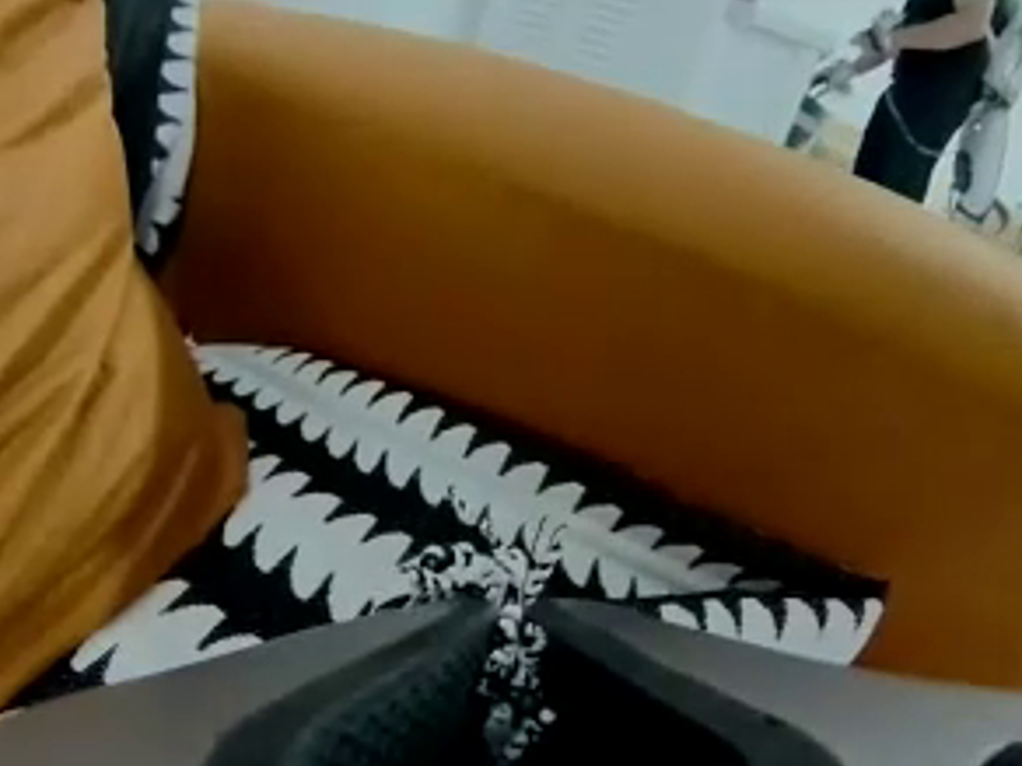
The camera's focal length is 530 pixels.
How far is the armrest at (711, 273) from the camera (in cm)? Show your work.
Physical size ≈ 15.0 cm
Endpoints: (619, 462), (773, 148)
Size in pixels = √((773 - 619)² + (462 - 148)²) = 350 px
Distance = focal length × physical size / size in pixels = 530 × 15.0 / 350 = 22.7 cm
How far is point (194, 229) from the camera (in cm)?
30.8
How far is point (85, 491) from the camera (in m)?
0.137
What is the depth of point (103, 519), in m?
0.141
